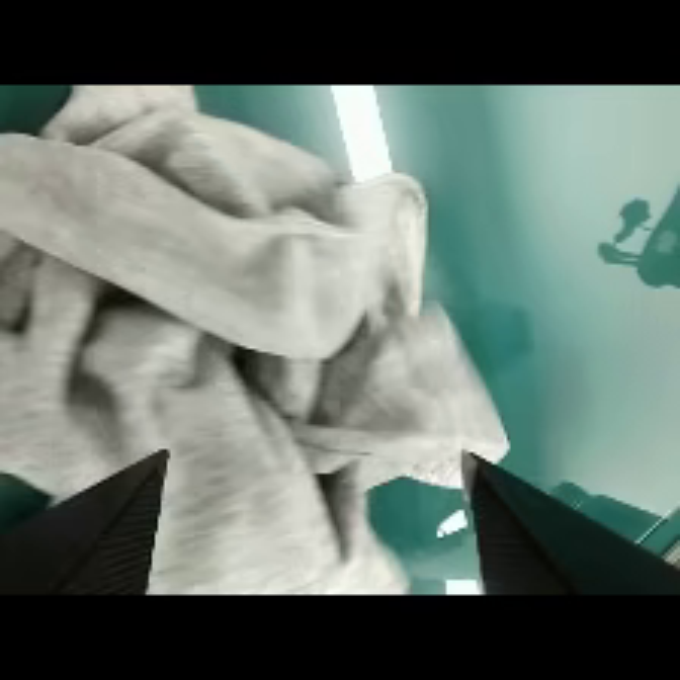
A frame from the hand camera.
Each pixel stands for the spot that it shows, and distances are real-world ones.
Prompt: Please estimate how far the point at 472,107 lies from the point at 65,110. Tell me briefly.
Response: Roughly 20.1 centimeters in a straight line.

Prompt: how far away is the point at 65,110 from the camera in this shot
Tell me briefly.
Response: Roughly 24.4 centimeters from the viewpoint.

Prompt: The point at 554,429 from the point at 429,241, distance? Tell me briefly.
Response: It's about 15.4 centimeters.

Prompt: What's the camera-distance offset of the point at 599,326 beyond the point at 472,107? Tell me briefly.
Response: Around 8.6 centimeters deeper.

Prompt: Estimate how far from the lens the point at 487,356 is. Tell me briefly.
Response: Depth: 39.1 centimeters.

Prompt: Range to the point at 554,429? Tell me briefly.
Response: It's roughly 43.4 centimeters from the lens.

